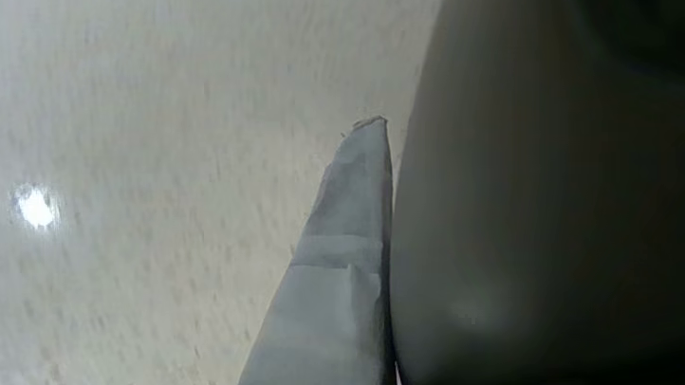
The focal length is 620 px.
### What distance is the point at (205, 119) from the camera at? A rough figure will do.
The point at (205, 119) lies at roughly 11 inches from the camera.

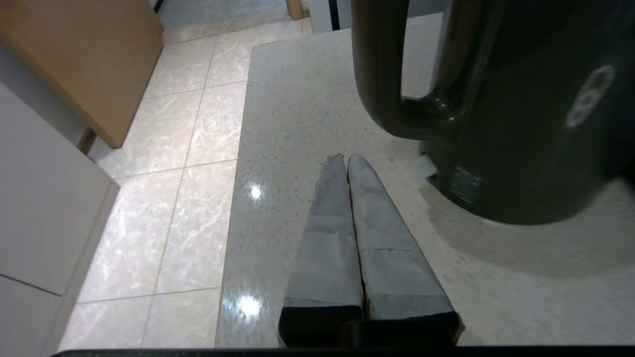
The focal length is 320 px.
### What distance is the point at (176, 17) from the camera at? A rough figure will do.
The point at (176, 17) lies at roughly 97 inches from the camera.

